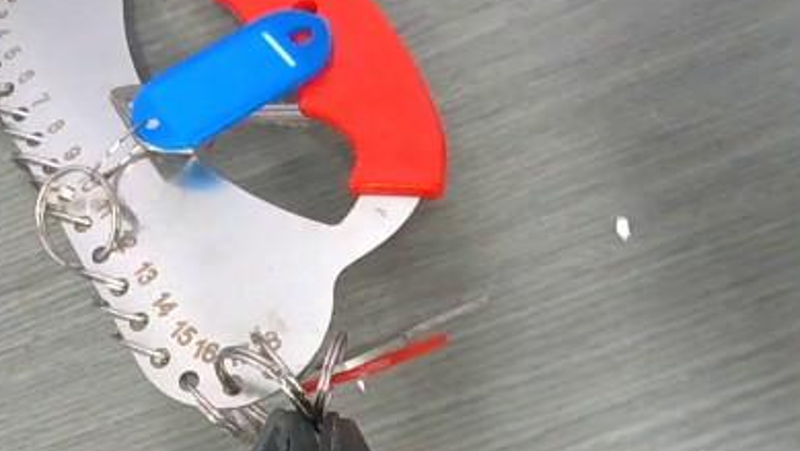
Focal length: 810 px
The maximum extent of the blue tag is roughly 0.048 metres.
